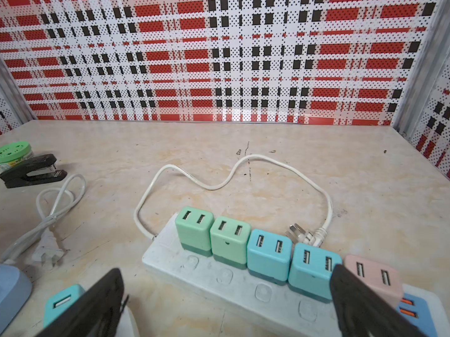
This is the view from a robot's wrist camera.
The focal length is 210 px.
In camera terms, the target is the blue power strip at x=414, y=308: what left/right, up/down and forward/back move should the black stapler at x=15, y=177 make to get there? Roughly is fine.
Right by 59 cm; down by 10 cm; back by 22 cm
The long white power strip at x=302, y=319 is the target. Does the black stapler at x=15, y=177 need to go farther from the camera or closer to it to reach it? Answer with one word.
Closer
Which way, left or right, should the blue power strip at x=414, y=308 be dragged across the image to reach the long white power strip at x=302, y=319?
Left
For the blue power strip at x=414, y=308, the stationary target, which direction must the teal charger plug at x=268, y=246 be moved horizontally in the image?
Right
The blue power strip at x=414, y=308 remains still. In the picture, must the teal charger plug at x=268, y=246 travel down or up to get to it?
Down
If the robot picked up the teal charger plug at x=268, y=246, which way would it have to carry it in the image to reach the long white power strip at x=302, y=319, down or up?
Down
